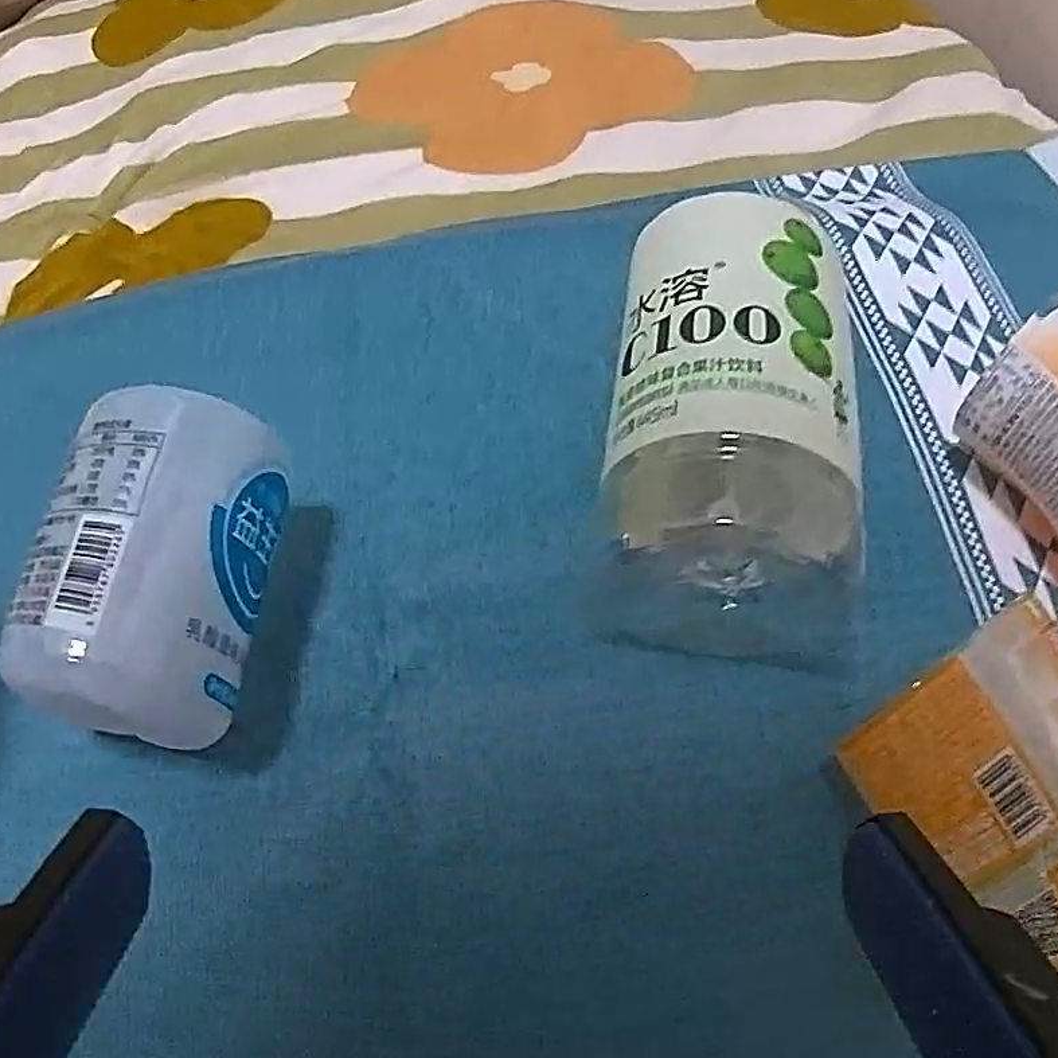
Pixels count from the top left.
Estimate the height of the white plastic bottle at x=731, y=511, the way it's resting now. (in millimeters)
62 millimeters

